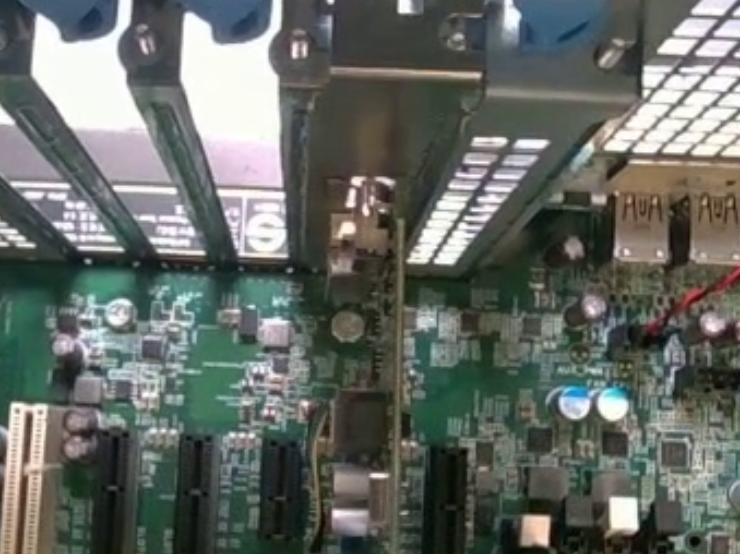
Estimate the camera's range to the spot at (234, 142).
14.4 centimetres
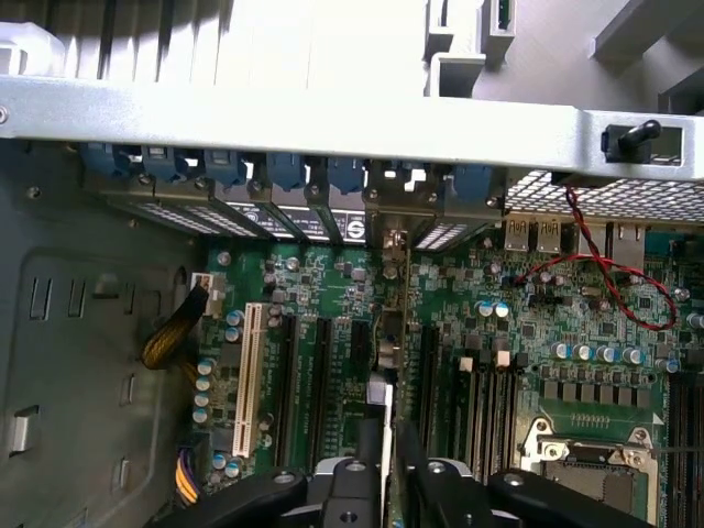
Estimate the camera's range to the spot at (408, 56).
28.6 centimetres
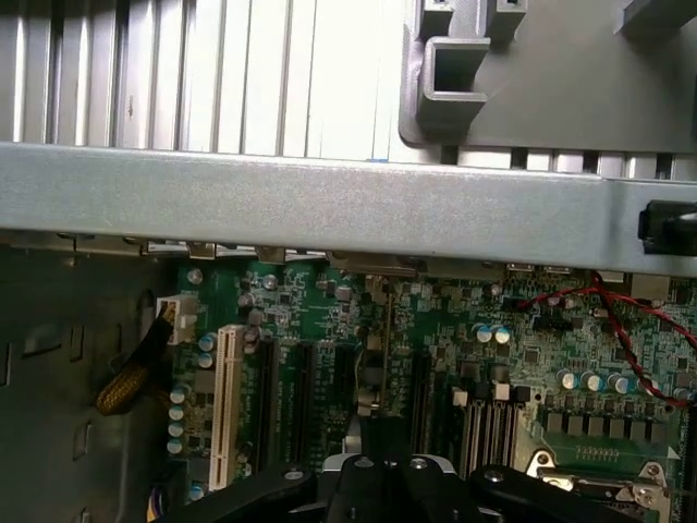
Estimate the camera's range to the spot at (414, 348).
23.0 centimetres
